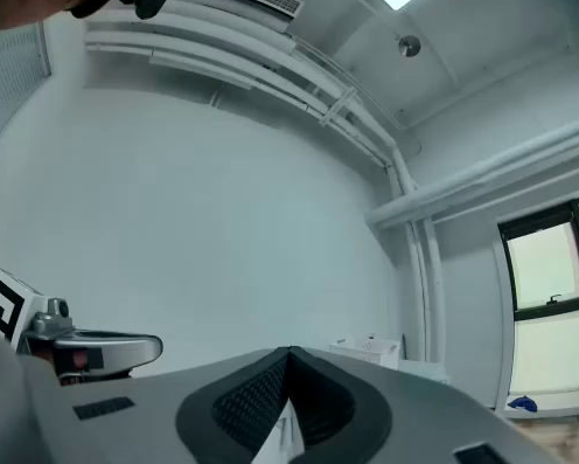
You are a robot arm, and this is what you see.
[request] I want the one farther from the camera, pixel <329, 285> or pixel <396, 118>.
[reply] pixel <396, 118>
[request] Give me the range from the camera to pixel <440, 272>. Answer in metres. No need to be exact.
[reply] 1.3m
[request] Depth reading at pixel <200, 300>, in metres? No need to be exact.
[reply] 0.7m
